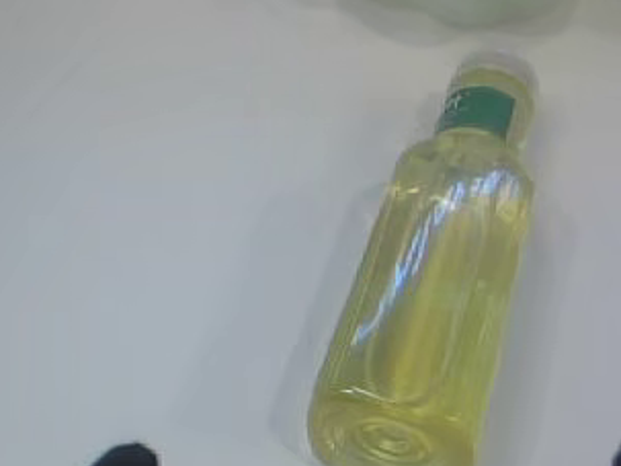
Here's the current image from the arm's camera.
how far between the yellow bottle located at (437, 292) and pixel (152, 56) 23.5 centimetres
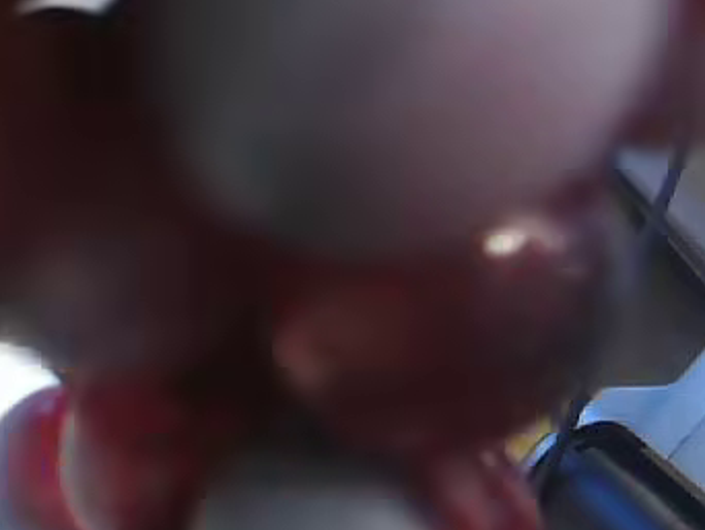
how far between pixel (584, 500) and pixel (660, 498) 2.9 centimetres
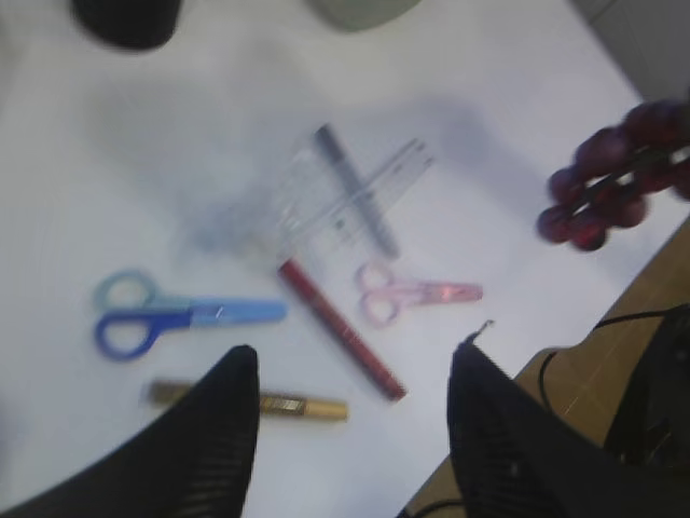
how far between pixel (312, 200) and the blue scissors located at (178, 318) 14.9 centimetres
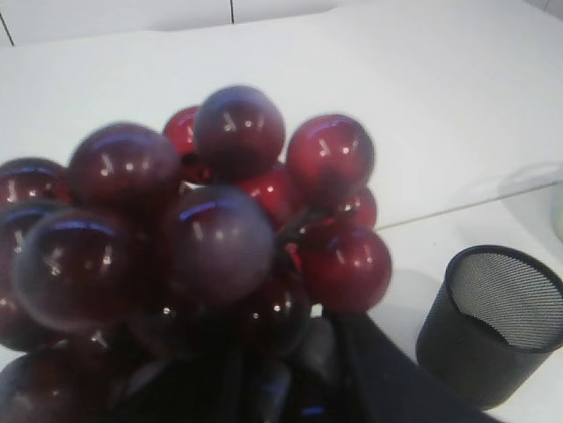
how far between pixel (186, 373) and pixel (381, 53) 73.3 centimetres
